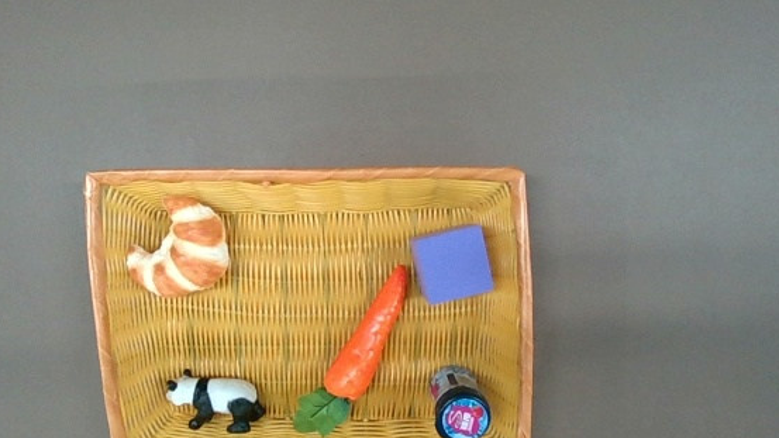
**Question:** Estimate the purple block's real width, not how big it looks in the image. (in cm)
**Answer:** 6.4 centimeters

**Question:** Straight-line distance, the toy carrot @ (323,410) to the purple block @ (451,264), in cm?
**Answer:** 18.9 centimeters

